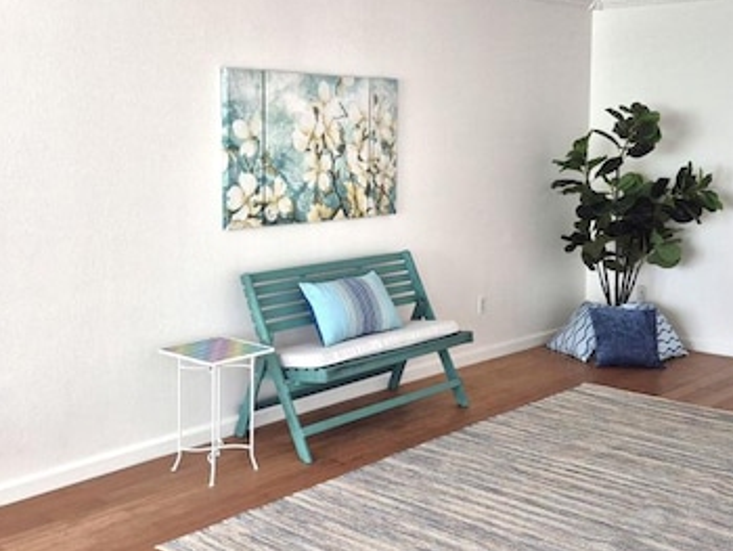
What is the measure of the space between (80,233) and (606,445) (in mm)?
2565

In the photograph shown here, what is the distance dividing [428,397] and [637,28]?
3120 mm

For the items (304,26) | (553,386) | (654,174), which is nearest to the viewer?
(304,26)

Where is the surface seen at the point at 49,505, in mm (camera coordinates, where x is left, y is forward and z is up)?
(1236, 3575, -893)

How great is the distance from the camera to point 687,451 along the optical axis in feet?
14.1

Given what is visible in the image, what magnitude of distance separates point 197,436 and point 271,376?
433 mm

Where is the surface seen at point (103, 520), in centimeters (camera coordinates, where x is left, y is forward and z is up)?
(99, 346, -92)

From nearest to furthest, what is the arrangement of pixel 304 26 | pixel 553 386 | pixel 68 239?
pixel 68 239 → pixel 304 26 → pixel 553 386

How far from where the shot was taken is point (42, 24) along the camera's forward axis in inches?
137

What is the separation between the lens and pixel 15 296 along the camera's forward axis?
11.6ft

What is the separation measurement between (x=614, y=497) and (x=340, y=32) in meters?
2.61

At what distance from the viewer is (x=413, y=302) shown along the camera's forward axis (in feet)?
16.7

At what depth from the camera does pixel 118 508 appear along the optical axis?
3.57m

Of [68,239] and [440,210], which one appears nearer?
[68,239]

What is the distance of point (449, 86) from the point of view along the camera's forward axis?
5452 mm

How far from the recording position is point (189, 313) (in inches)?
164

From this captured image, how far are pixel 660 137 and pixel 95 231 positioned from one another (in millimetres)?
3808

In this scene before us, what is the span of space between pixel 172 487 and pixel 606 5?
4.60 meters

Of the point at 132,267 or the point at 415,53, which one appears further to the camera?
the point at 415,53

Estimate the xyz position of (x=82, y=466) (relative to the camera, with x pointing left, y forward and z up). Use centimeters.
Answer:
(118, 381, -79)

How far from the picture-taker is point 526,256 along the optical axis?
6232mm

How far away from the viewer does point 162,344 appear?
160 inches

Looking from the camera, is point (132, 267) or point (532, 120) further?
point (532, 120)
